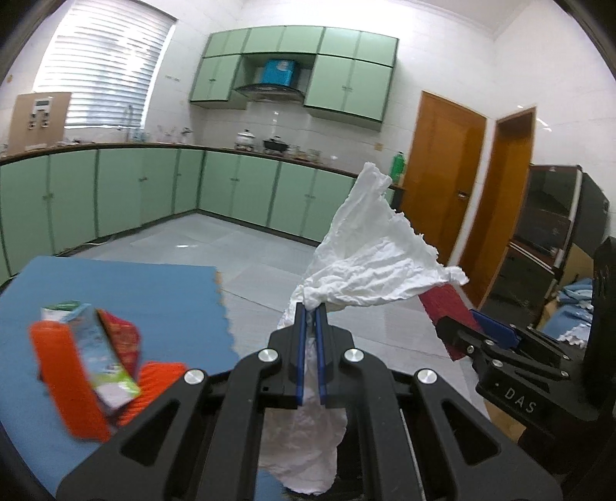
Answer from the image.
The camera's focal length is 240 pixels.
How far apart are pixel (173, 371) and pixel (266, 119) in real space, point to point? Tell me briefly. Answer: About 2.95 meters.
How far apart are pixel (484, 177) and pixel (473, 175) in real space, point to point? Tell me briefly. Answer: About 0.14 meters.
How far apart are pixel (235, 412) and pixel (370, 110) in real space, point to point? Tell me briefly. Answer: About 2.38 meters.
